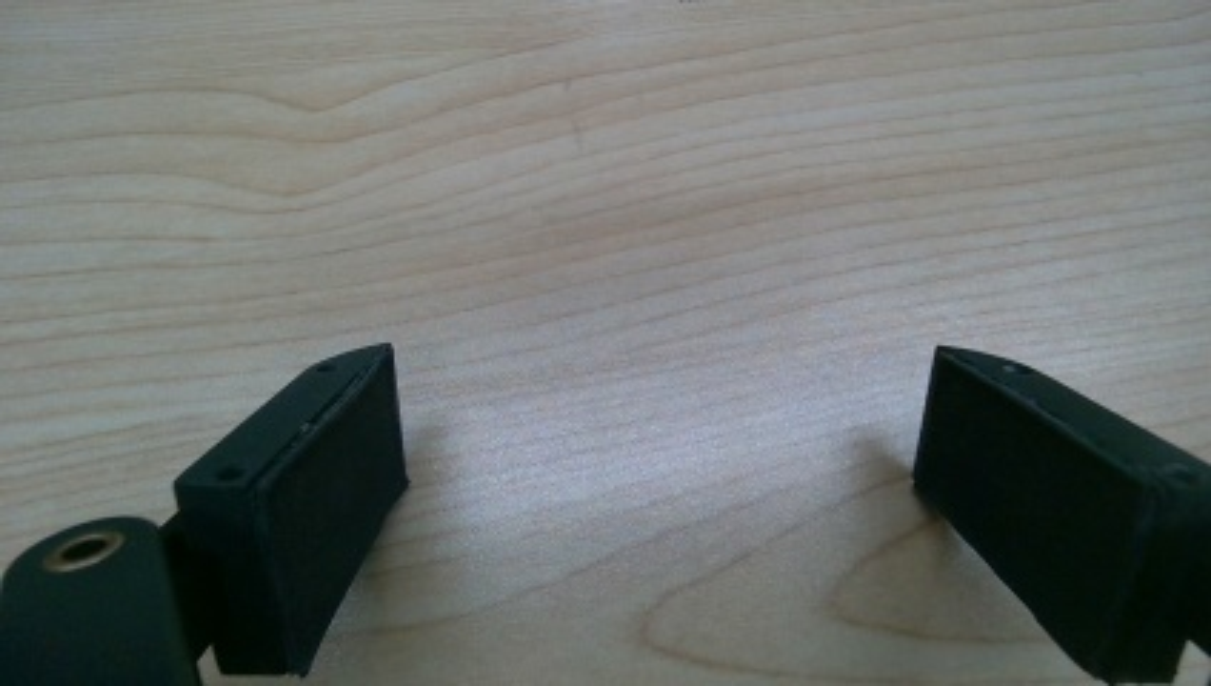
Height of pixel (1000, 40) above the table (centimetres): 0.0
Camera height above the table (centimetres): 10.9
